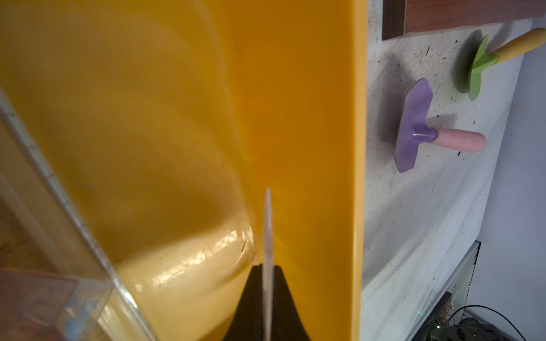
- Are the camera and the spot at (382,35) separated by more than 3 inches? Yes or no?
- yes
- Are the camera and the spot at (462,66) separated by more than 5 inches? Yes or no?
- yes
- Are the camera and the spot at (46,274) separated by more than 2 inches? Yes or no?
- yes
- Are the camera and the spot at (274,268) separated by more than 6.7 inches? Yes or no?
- no
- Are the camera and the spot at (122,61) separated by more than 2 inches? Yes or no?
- yes
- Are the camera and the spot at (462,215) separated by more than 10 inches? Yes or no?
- yes
